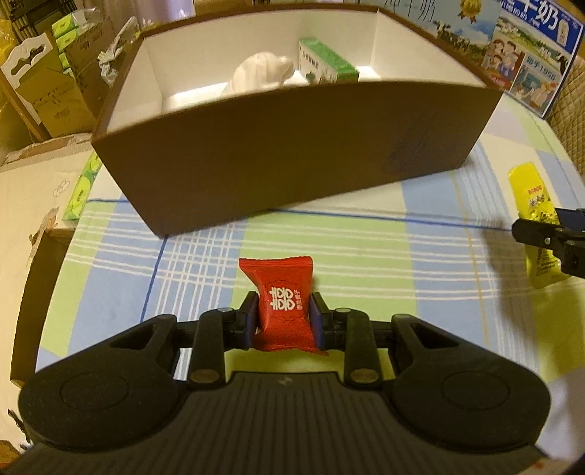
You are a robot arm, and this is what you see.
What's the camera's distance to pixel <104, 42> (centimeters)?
70.7 centimeters
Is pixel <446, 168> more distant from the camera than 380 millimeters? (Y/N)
N
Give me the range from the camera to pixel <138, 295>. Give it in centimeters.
20.2 centimeters
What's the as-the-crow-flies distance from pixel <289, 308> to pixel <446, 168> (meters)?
0.244 meters
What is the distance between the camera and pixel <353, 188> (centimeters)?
24.8 centimeters
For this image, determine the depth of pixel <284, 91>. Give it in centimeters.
14.0 centimeters
